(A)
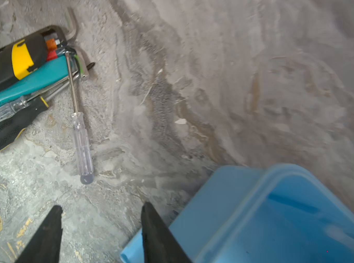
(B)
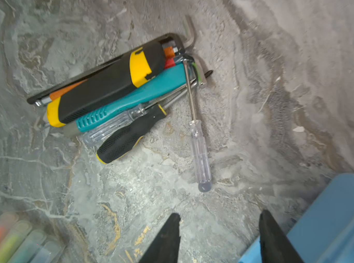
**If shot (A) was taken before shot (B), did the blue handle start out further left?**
yes

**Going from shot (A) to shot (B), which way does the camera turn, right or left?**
left

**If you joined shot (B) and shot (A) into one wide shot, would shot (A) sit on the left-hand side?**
no

